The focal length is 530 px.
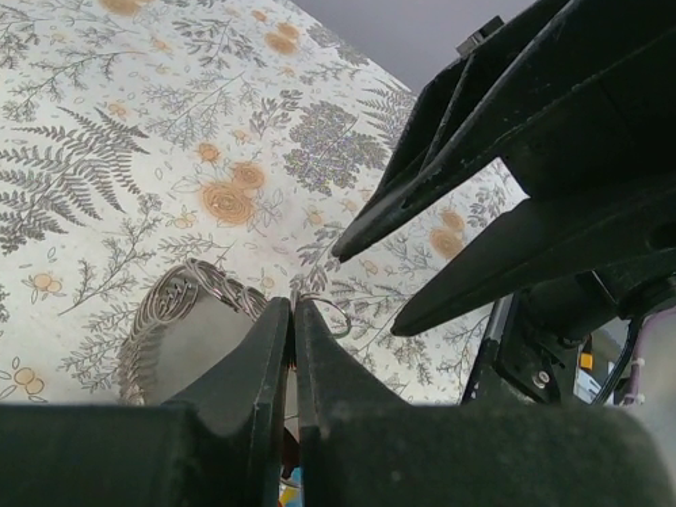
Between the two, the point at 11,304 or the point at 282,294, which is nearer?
the point at 11,304

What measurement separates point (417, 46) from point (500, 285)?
2.058 feet

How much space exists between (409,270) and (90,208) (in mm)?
263

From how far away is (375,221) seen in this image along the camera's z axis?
155 millimetres

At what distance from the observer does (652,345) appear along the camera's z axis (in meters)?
0.57

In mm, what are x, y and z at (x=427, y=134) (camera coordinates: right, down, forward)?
(31, -41, 186)

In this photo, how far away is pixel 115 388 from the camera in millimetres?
285

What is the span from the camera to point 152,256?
347 millimetres

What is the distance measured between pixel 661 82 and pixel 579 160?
1.26 inches

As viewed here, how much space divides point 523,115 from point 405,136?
53mm

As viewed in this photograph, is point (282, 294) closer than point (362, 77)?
Yes

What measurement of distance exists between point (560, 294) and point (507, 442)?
0.47 m

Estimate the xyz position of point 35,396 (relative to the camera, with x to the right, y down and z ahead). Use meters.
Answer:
(-0.157, 0.074, 0.263)

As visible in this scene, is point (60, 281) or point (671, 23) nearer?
point (671, 23)

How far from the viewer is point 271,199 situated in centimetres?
43.6

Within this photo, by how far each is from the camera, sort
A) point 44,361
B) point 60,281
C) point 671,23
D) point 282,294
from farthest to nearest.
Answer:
1. point 282,294
2. point 60,281
3. point 44,361
4. point 671,23

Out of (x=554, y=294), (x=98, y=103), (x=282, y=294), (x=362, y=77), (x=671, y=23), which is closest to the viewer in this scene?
(x=671, y=23)

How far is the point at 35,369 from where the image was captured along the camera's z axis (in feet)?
0.89

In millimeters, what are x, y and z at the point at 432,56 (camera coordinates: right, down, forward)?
(126, -264, 707)

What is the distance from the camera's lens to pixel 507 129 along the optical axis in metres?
0.14

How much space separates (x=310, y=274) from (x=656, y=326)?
1.386 ft

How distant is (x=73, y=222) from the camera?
1.096 ft

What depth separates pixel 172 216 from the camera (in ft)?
1.24
